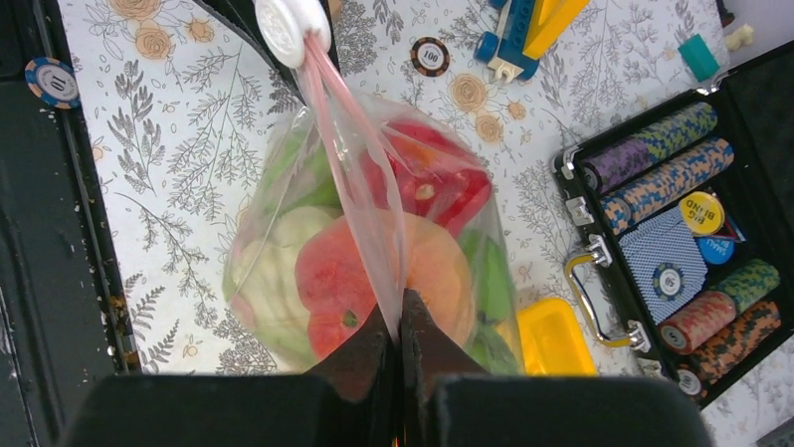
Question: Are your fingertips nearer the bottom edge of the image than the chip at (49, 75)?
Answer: Yes.

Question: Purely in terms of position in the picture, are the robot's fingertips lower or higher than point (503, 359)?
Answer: Higher.

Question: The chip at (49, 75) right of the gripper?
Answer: no

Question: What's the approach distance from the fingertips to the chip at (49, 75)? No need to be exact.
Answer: About 23 centimeters.

